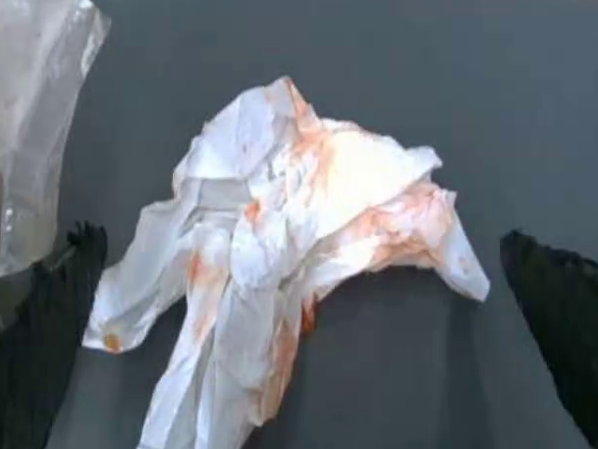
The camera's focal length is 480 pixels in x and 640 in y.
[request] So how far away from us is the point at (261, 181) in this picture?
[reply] Approx. 4.7 inches.
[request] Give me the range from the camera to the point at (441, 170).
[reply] Approx. 5.9 inches.
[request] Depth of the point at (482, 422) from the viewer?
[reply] Approx. 4.7 inches.
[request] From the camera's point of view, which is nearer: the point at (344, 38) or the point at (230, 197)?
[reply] The point at (230, 197).
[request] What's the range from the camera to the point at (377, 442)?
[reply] Approx. 4.5 inches.
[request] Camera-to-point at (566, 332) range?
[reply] Approx. 4.0 inches.
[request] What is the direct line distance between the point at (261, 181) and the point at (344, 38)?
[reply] Approx. 2.8 inches.
